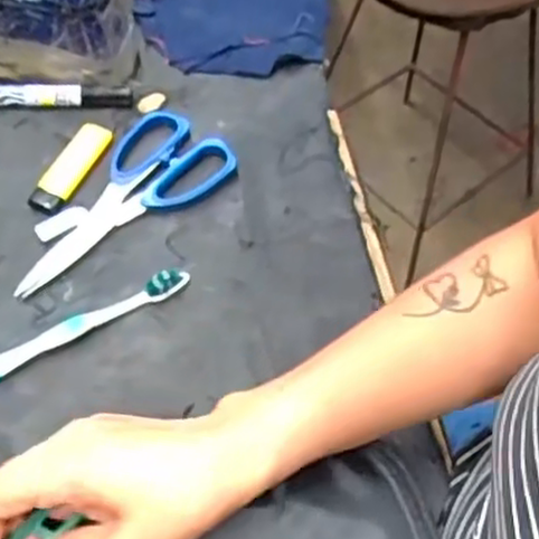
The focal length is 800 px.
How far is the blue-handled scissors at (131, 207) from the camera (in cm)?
56.8
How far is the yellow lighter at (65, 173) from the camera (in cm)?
57.5
